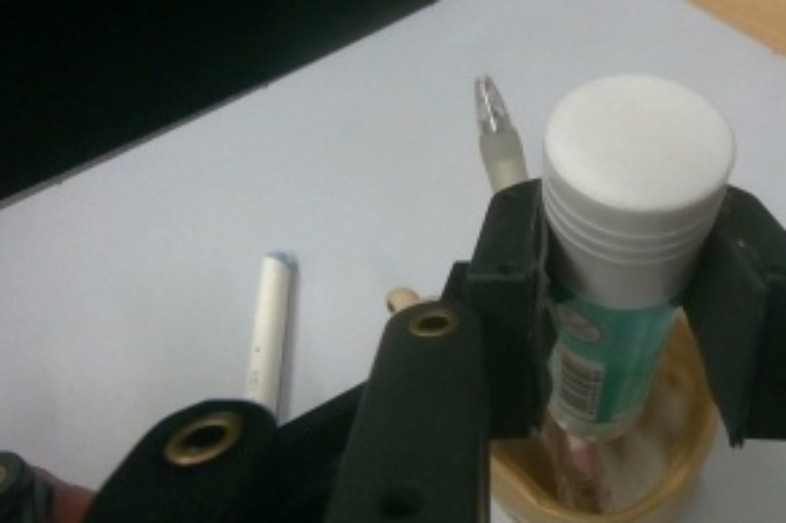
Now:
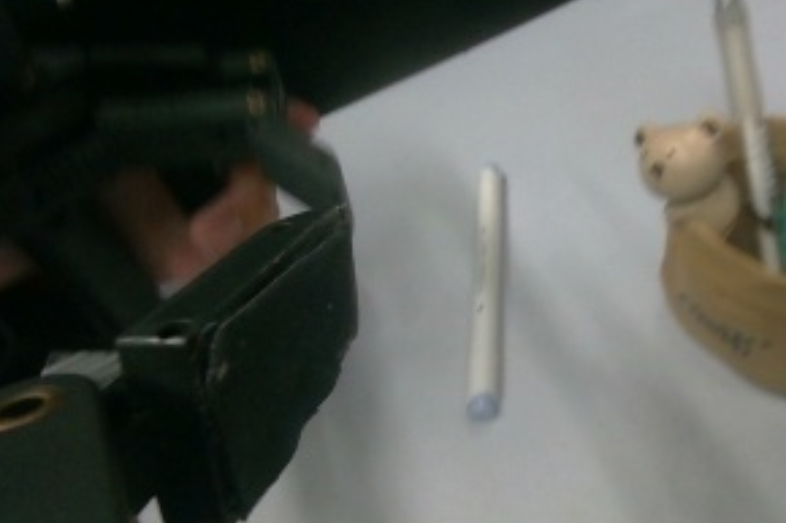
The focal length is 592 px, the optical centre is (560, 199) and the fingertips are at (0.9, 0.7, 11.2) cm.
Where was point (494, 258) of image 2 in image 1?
[269, 387]
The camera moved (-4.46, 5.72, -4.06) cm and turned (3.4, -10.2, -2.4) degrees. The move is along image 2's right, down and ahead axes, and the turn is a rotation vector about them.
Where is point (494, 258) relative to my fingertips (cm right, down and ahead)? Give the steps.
Same point in image 1: (269, 387)
Lens distortion: small
With the camera's turn undone = (269, 387) rotated by (-3.4, 10.2, 2.4) degrees = (379, 402)
Disparity in y = 402 - 258 = 144 px
Pixels from centre = 402 - 199 = 203 px
Depth = (focal length * move down - pixels from centre * move ahead) / disparity = (592 * 5.72 - 203 * (-4.06)) / 144 = (3386.24 - (-824.18)) / 144 = 4210.42 / 144 = 29.2 cm
Right of the camera = (x - centre x) * depth / focal length = (494 - 560) * 29.2 / 592 = -3.3 cm
Down from the camera = (y - centre y) * depth / focal length = (258 - 199) * 29.2 / 592 = 2.9 cm
Offset = (right, down, depth) - fingertips = (-3.3, 2.9, 29.2) - (0.9, 0.7, 11.2) = (-4.2, 2.2, 18.0) cm
Is that point where the fingertips would close? no
